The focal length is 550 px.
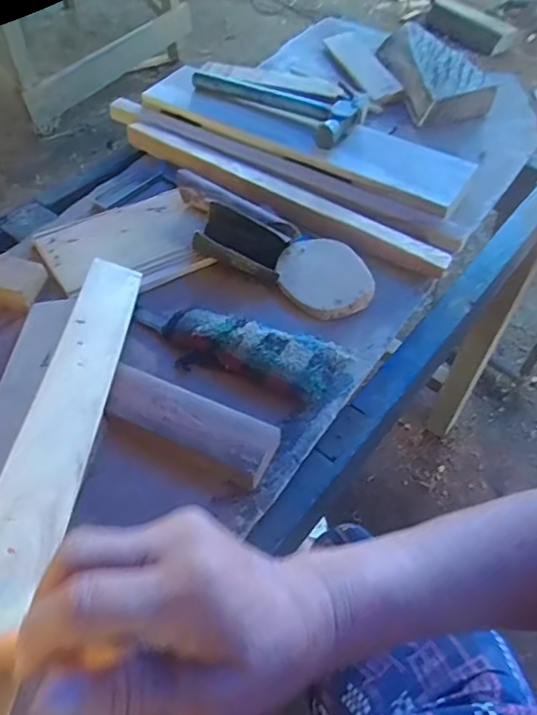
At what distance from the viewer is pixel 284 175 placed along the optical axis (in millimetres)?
687

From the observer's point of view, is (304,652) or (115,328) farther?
(115,328)

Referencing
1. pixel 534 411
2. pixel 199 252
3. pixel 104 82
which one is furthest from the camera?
pixel 104 82

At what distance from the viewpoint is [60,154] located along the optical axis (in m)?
1.995

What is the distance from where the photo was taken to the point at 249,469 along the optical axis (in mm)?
437

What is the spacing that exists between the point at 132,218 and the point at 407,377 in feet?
1.181

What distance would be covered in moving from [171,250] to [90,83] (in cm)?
203.5

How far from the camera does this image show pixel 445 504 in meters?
1.207

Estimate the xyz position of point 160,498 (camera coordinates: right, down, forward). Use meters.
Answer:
(-0.087, 0.113, 0.442)

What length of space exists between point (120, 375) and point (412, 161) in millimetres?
454

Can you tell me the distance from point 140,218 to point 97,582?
518mm

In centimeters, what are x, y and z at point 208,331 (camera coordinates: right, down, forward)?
(-5.7, -2.5, 51.9)

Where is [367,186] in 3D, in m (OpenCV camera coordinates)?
(0.122, -0.211, 0.682)

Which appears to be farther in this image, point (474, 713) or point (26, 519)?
point (474, 713)

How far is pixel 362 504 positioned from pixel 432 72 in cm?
82.4

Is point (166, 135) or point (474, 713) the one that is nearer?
point (474, 713)

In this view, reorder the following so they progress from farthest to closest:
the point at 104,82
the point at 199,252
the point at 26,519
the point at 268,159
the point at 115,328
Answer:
the point at 104,82
the point at 268,159
the point at 199,252
the point at 115,328
the point at 26,519

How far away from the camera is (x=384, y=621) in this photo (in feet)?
0.772

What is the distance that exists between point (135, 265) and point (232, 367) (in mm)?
163

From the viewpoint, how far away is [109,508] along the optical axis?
1.412 feet

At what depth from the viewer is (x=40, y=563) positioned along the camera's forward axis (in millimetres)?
335

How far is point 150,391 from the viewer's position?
0.478 meters

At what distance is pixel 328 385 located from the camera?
0.503 metres
